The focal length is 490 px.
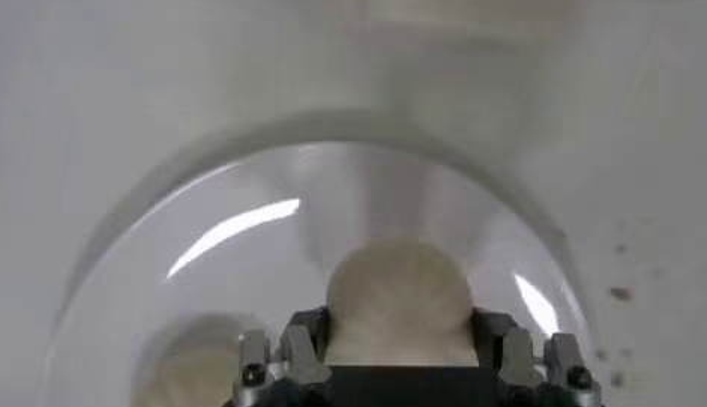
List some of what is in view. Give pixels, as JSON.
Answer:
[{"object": "steamed baozi", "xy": [397, 301]}]

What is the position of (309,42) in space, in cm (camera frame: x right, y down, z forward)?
(-2.8, -10.4, 31.9)

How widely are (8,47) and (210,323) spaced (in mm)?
207

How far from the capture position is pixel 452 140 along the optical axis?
328 mm

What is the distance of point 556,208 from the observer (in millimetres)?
335

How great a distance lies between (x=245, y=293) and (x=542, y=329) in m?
0.19

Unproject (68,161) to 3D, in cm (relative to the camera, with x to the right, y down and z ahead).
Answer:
(-17.4, -2.6, 30.6)

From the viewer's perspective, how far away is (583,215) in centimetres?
33.7

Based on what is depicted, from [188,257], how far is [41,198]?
0.10m

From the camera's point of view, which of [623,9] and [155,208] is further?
[623,9]

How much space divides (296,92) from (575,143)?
195 mm

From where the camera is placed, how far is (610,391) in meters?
0.34

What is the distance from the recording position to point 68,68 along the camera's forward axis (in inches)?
12.06

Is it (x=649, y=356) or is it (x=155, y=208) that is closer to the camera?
(x=155, y=208)

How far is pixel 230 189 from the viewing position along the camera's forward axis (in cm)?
29.7

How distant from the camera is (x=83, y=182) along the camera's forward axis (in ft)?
1.01

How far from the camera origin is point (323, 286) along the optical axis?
1.025ft
